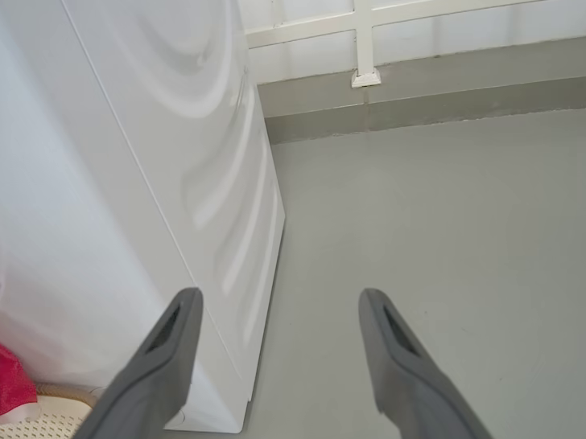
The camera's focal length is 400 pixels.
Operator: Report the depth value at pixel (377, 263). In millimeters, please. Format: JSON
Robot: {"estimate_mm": 685}
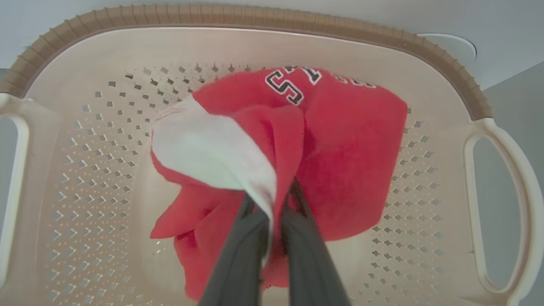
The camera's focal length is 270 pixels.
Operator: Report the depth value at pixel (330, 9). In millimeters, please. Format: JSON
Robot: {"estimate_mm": 203}
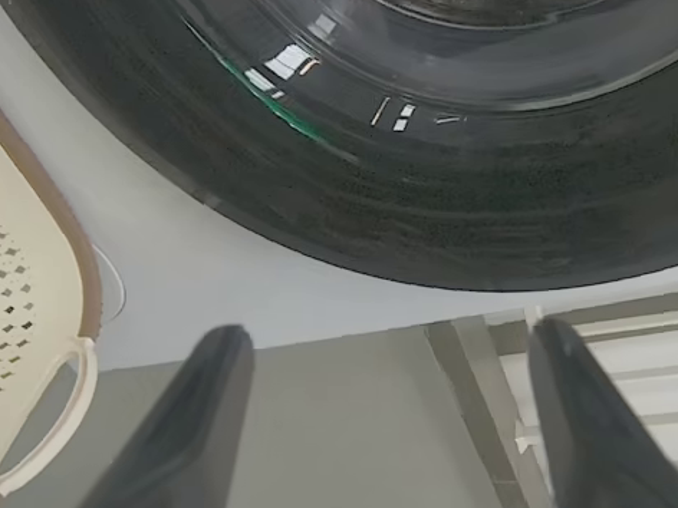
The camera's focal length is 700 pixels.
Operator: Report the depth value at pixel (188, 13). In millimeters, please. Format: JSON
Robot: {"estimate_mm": 357}
